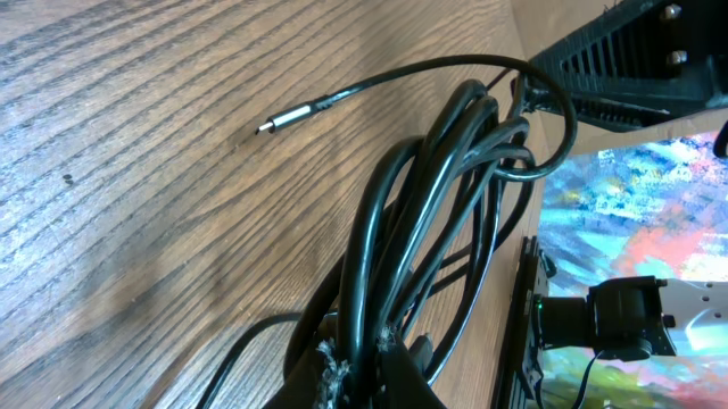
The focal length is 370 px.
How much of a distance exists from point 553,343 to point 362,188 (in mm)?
347

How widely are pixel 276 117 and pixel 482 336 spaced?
336mm

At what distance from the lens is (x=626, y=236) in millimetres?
988

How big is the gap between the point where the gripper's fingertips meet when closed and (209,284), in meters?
0.097

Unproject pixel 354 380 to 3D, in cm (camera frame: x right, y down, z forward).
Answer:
(-0.2, 3.5, 7.4)

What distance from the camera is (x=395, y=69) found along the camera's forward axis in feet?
1.067

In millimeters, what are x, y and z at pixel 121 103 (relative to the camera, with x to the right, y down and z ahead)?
(-96, -40, 144)

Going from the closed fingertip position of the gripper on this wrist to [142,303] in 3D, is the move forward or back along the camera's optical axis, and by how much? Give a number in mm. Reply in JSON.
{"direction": "forward", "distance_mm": 46}

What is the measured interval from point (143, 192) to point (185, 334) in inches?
2.40

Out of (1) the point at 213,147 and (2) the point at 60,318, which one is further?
(1) the point at 213,147

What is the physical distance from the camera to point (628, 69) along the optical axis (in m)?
0.180

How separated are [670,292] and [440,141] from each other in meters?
0.451

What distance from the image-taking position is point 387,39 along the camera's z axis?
0.323 metres

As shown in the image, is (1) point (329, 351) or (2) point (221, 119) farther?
(2) point (221, 119)

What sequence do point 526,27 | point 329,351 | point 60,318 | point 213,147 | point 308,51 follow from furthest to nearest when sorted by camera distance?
point 526,27, point 308,51, point 213,147, point 60,318, point 329,351

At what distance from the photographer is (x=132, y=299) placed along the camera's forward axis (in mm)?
139

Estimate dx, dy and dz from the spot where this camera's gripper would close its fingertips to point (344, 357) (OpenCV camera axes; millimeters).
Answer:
(-3, -4, -22)

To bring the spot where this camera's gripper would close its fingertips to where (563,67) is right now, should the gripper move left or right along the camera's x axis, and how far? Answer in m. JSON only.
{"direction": "right", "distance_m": 0.102}

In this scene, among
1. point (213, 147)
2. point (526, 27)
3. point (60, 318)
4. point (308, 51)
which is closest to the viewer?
point (60, 318)

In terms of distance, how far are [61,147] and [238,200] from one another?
7.2cm

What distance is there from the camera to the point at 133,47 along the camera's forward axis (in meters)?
0.150

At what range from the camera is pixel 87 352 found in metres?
0.125

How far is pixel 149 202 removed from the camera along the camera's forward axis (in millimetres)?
148

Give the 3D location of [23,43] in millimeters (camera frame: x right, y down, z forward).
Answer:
(-114, -54, 122)

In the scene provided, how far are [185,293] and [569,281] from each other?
1.230 metres

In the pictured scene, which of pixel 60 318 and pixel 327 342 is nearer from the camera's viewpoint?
pixel 327 342

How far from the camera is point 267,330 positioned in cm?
18.6
